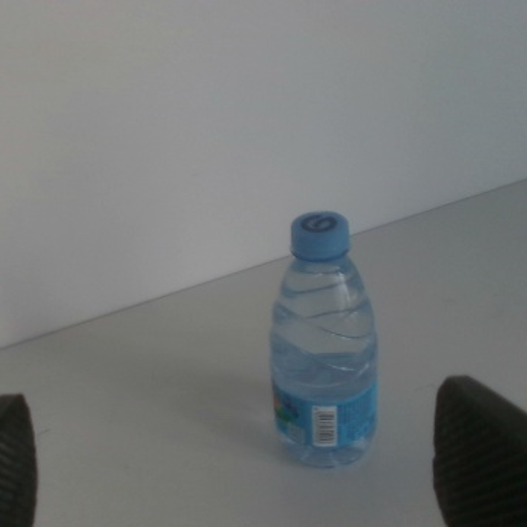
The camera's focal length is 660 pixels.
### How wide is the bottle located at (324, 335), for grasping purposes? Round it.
6 cm

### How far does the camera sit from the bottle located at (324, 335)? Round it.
37 cm

